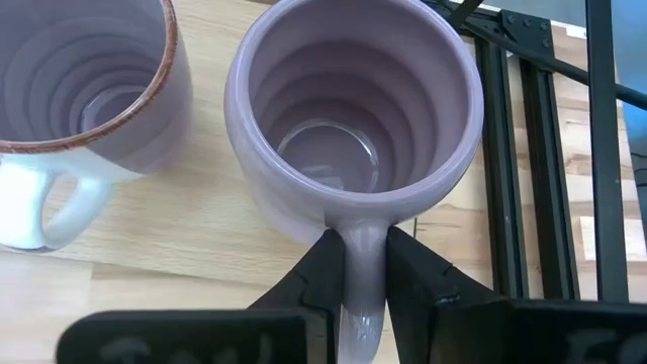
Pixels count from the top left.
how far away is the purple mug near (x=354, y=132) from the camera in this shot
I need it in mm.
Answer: The camera is 175 mm from the purple mug near (x=354, y=132).
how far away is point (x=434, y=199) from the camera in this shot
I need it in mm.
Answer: The camera is 98 mm from point (x=434, y=199).
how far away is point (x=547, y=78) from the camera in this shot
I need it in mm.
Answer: The camera is 347 mm from point (x=547, y=78).
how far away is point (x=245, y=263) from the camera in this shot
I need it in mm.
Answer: The camera is 206 mm from point (x=245, y=263).
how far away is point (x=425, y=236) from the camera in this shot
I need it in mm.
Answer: The camera is 290 mm from point (x=425, y=236).
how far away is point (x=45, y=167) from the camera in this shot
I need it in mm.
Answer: The camera is 113 mm from point (x=45, y=167).
